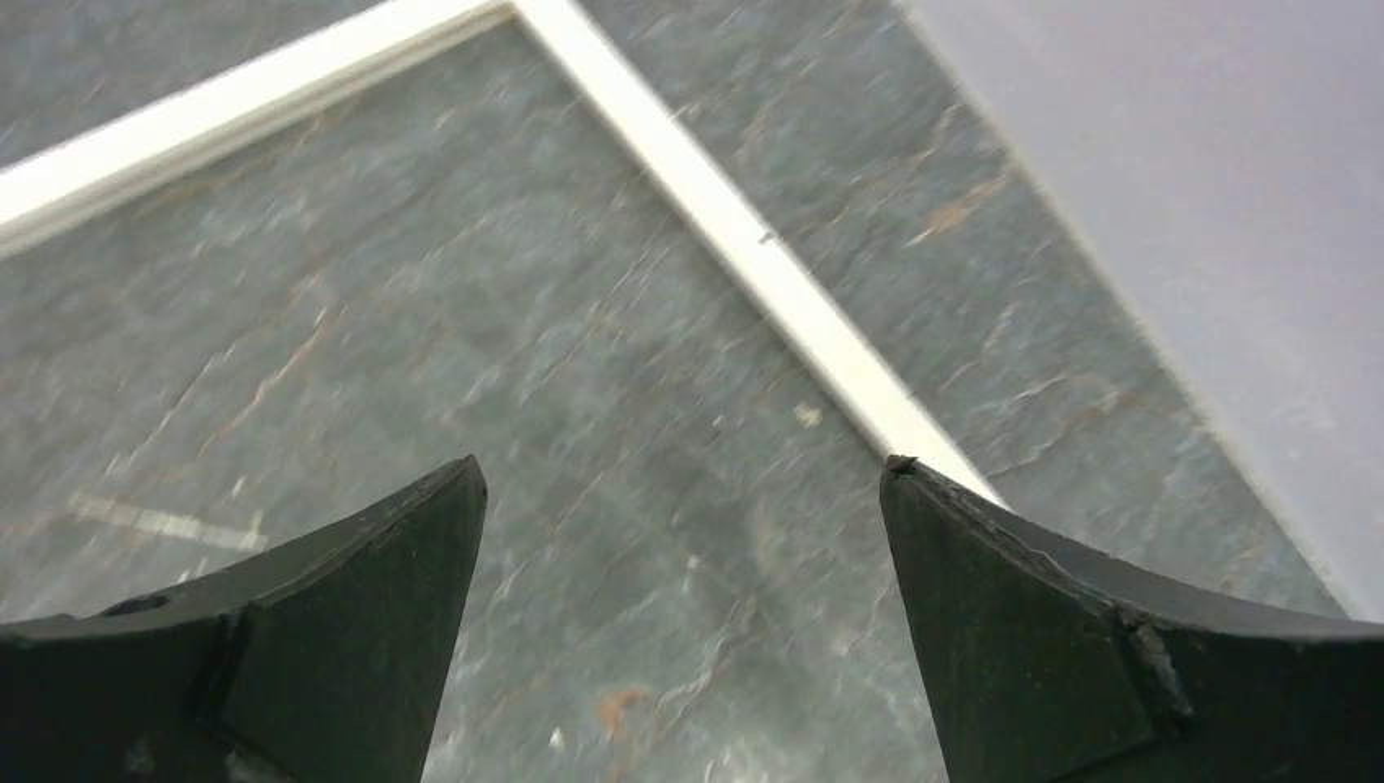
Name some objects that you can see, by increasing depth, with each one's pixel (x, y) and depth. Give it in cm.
white strip: [84, 506]; 24.3 cm
white strip: [66, 185]; 26.3 cm
white strip: [808, 318]; 27.1 cm

